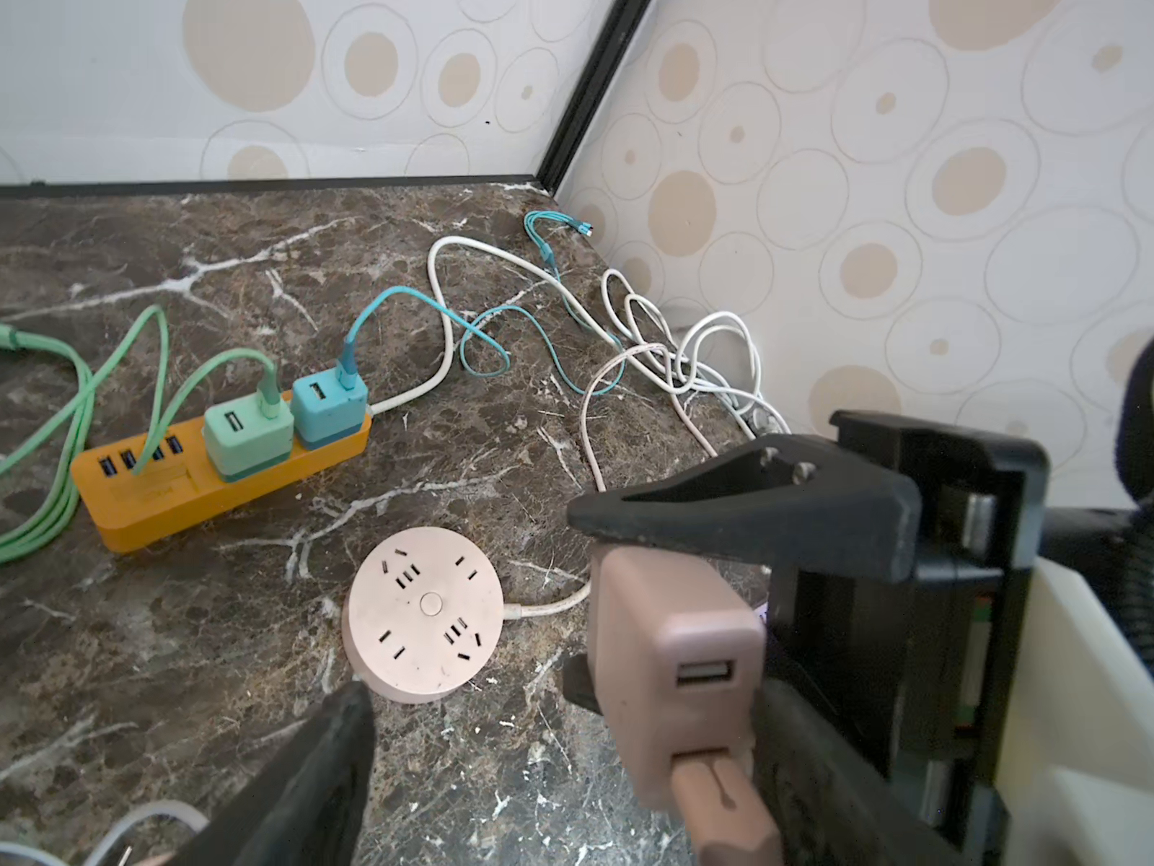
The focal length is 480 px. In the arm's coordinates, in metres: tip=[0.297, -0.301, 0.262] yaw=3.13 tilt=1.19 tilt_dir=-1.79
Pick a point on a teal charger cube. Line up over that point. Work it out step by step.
Teal charger cube: pixel (327, 404)
Spot straight below the gripper: (354, 804)
Offset right in the image ≈ -0.073 m
Offset up in the image ≈ 0.184 m
Image right, in the arm's axes = (cos(yaw), sin(yaw)) = (cos(3.13), sin(3.13)) = (-1.000, 0.012)
Image up, in the arm's axes = (-sin(yaw), cos(yaw)) = (-0.012, -1.000)
Move = offset right * image right + offset up * image up = -0.073 * (-1.000, 0.012) + 0.184 * (-0.012, -1.000) = (0.071, -0.185) m
Target = tip + move = (0.297, -0.301) + (0.071, -0.185) = (0.368, -0.486) m
Distance to move = sqrt(0.071^2 + (-0.185)^2) = 0.198 m
Already lined up (within 0.02 m)? 0.198 >= 0.02, so no
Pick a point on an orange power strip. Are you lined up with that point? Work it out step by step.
Orange power strip: pixel (144, 506)
Spot straight below the gripper: (354, 804)
Offset right in the image ≈ -0.145 m
Offset up in the image ≈ 0.122 m
Image right, in the arm's axes = (cos(yaw), sin(yaw)) = (cos(3.13), sin(3.13)) = (-1.000, 0.012)
Image up, in the arm's axes = (-sin(yaw), cos(yaw)) = (-0.012, -1.000)
Move = offset right * image right + offset up * image up = -0.145 * (-1.000, 0.012) + 0.122 * (-0.012, -1.000) = (0.144, -0.124) m
Target = tip + move = (0.297, -0.301) + (0.144, -0.124) = (0.441, -0.425) m
Distance to move = sqrt(0.144^2 + (-0.124)^2) = 0.190 m
Lined up (within 0.02 m)? 0.190 >= 0.02, so no
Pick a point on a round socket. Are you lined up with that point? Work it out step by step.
Round socket: pixel (423, 608)
Spot straight below the gripper: (354, 804)
Offset right in the image ≈ 0.015 m
Offset up in the image ≈ 0.094 m
Image right, in the arm's axes = (cos(yaw), sin(yaw)) = (cos(3.13), sin(3.13)) = (-1.000, 0.012)
Image up, in the arm's axes = (-sin(yaw), cos(yaw)) = (-0.012, -1.000)
Move = offset right * image right + offset up * image up = 0.015 * (-1.000, 0.012) + 0.094 * (-0.012, -1.000) = (-0.016, -0.094) m
Target = tip + move = (0.297, -0.301) + (-0.016, -0.094) = (0.281, -0.395) m
Distance to move = sqrt((-0.016)^2 + (-0.094)^2) = 0.095 m
Lined up (within 0.02 m)? 0.095 >= 0.02, so no
